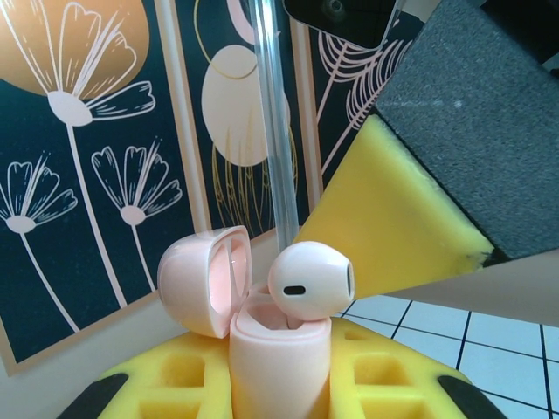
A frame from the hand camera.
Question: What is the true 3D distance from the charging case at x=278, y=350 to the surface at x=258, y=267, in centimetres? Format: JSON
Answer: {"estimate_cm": 74.9}

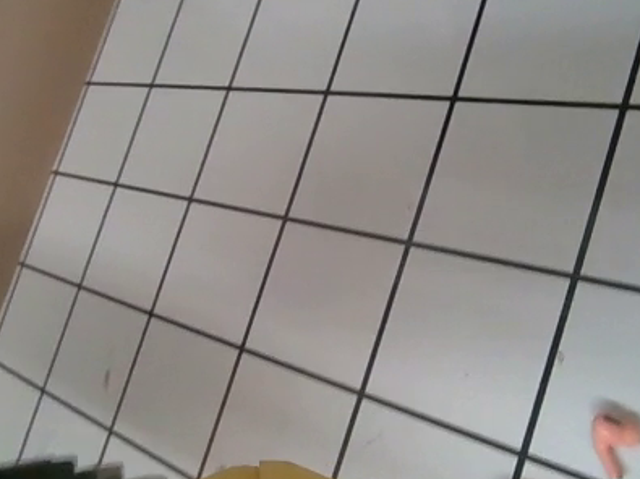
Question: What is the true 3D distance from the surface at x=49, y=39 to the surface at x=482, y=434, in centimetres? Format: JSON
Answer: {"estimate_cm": 59.3}

